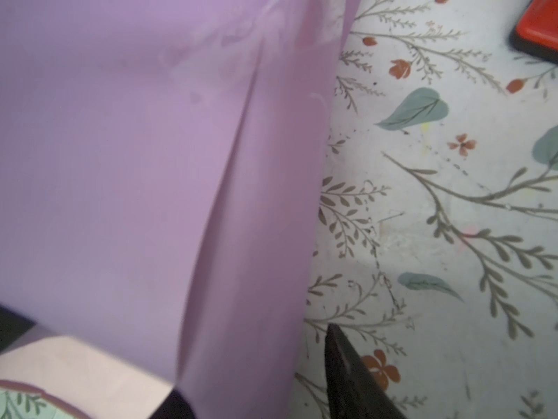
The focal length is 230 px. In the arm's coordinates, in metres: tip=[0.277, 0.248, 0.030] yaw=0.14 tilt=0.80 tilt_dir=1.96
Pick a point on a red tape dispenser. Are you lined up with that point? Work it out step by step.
Red tape dispenser: pixel (555, 19)
Spot straight below the gripper: (282, 330)
Error right in the image ≈ 0.124 m
Error up in the image ≈ 0.120 m
Image right, in the arm's axes = (cos(yaw), sin(yaw)) = (cos(0.14), sin(0.14)) = (0.990, 0.140)
Image up, in the arm's axes = (-sin(yaw), cos(yaw)) = (-0.140, 0.990)
Move = error right · image right + error up · image up = 0.124 · (0.990, 0.140) + 0.120 · (-0.140, 0.990) = (0.106, 0.136) m
New position = tip + move = (0.277, 0.248) + (0.106, 0.136) = (0.383, 0.384) m
Length of the move = √(0.106² + 0.136²) = 0.172 m
Lined up (within 0.02 m)? 0.172 ≥ 0.02, so no
